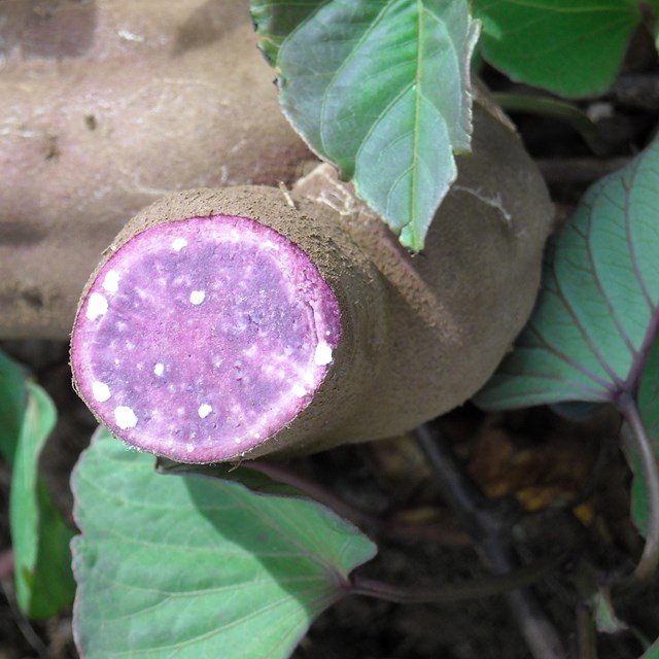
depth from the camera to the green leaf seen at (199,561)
about 36.1 cm
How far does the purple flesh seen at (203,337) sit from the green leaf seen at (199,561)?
about 9.9 cm
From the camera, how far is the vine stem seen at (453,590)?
about 37.5 cm
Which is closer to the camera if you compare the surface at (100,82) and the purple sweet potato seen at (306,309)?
the purple sweet potato seen at (306,309)
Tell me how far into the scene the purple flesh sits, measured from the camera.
about 28.4 cm
